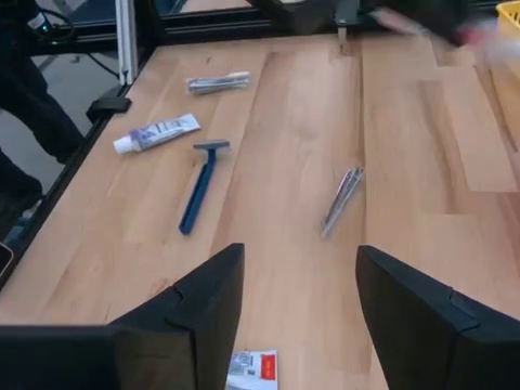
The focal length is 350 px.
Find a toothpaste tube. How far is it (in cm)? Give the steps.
Pixel: (156, 133)
Endpoints: (114, 148), (196, 121)
Size in the image = √((196 - 114)² + (148 - 121)²) = 86 px
Physical size ≈ 10.1 cm
Depth = focal length · physical size / size in the image = 350 · 10.1 / 86 = 41.1 cm
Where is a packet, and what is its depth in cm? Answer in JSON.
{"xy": [252, 369], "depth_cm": 24.3}
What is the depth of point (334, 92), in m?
0.437
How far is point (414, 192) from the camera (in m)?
0.326
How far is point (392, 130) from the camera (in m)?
0.380
